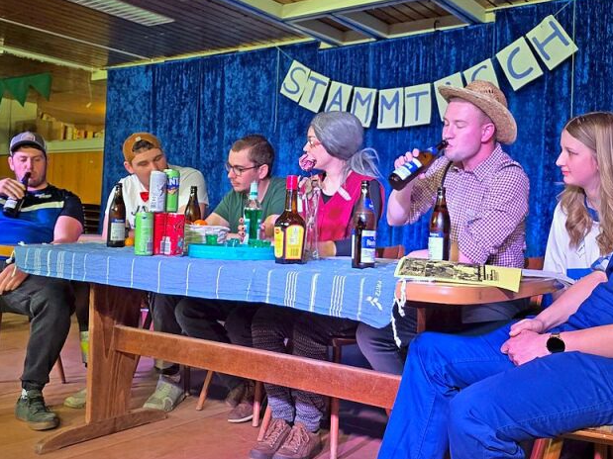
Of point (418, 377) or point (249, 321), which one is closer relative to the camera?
point (418, 377)

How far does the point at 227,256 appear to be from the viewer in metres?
2.15

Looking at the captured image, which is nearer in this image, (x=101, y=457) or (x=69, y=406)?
(x=101, y=457)

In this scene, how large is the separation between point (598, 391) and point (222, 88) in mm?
5536

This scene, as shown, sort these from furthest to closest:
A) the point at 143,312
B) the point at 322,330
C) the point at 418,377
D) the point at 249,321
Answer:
the point at 143,312 > the point at 249,321 > the point at 322,330 > the point at 418,377

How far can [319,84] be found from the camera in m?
5.75

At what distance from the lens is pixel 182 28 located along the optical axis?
5.85m

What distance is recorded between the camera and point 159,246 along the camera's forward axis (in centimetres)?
230

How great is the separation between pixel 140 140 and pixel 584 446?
266 centimetres

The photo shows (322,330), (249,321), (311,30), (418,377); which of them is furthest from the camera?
(311,30)

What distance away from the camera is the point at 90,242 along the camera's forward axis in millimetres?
2932

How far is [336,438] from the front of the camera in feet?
7.98

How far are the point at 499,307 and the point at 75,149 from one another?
1025cm

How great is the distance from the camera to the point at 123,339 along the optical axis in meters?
2.71

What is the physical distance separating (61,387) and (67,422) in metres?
0.66

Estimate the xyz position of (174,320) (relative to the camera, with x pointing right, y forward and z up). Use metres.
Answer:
(-0.59, 3.13, -0.41)

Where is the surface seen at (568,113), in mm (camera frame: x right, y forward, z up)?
(1783, 4494, 790)

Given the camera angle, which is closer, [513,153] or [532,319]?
[532,319]

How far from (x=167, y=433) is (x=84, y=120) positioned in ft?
31.8

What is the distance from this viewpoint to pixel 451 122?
2170mm

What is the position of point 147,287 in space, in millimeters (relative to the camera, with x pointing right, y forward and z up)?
(-490, 2124, -176)

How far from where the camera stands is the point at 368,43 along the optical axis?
555 cm

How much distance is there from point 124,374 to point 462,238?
1.51m
